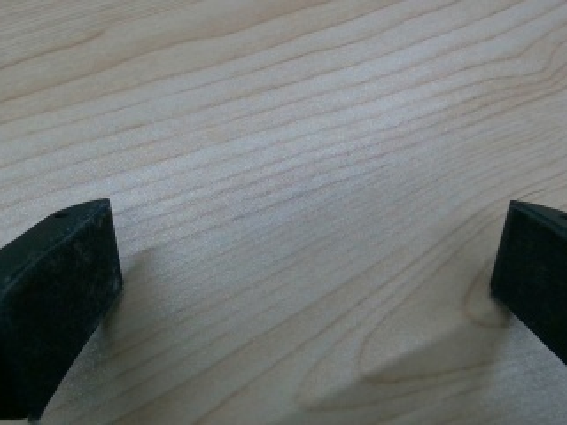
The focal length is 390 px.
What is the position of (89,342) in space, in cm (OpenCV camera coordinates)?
(-4.6, 3.1, 8.9)

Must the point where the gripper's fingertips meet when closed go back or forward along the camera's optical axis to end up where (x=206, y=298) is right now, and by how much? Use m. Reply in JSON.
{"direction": "back", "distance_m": 0.018}

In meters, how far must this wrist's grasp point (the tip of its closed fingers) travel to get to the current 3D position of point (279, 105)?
0.04

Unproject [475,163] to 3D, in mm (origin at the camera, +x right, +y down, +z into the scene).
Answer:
(55, -14, 111)

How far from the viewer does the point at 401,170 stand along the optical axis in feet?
0.36

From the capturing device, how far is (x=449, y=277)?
9.8 cm

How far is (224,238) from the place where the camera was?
0.10 m

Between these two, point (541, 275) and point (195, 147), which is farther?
point (195, 147)

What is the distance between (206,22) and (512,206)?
112 millimetres

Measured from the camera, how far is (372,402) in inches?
3.37

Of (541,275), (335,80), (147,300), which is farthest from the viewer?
(335,80)

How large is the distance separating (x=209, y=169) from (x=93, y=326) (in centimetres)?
5.2

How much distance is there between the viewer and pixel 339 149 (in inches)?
4.42

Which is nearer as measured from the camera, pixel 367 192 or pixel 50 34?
pixel 367 192

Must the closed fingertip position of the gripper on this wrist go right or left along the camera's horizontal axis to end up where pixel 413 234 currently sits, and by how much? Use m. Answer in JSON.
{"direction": "right", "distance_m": 0.027}

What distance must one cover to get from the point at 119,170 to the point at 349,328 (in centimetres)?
7.5

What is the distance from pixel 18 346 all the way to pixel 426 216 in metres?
0.09

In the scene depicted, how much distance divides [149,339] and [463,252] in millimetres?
81

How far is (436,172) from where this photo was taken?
0.360 feet

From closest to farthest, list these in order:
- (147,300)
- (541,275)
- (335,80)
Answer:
(541,275) → (147,300) → (335,80)

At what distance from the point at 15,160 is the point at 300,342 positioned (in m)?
0.10

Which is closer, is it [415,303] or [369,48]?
[415,303]

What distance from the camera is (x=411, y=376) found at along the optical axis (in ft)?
0.29

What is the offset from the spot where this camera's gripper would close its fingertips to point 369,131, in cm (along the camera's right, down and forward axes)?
(1.8, -2.6, 0.3)

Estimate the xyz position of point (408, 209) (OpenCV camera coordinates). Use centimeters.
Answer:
(3.4, -0.1, 10.5)

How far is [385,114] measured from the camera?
0.387 ft

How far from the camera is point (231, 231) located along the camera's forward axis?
0.10 meters
